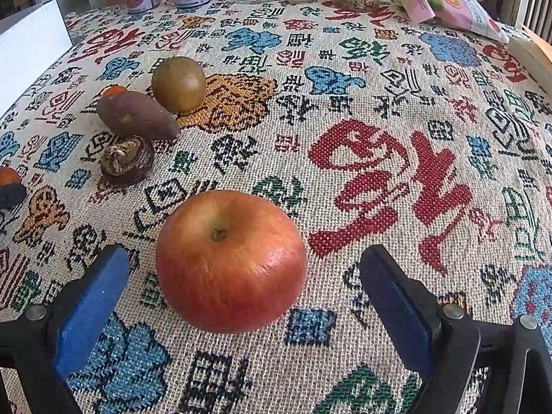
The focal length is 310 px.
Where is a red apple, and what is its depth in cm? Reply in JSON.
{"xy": [232, 259], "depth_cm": 10.7}
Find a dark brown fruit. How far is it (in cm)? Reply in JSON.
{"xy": [128, 158], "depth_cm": 20.1}
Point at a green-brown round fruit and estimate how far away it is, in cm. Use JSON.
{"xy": [179, 84], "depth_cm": 23.9}
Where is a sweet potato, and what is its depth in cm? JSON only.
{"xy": [137, 116], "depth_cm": 22.2}
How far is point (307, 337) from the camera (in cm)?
13.1
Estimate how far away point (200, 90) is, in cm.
25.2
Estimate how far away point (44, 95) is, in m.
0.34
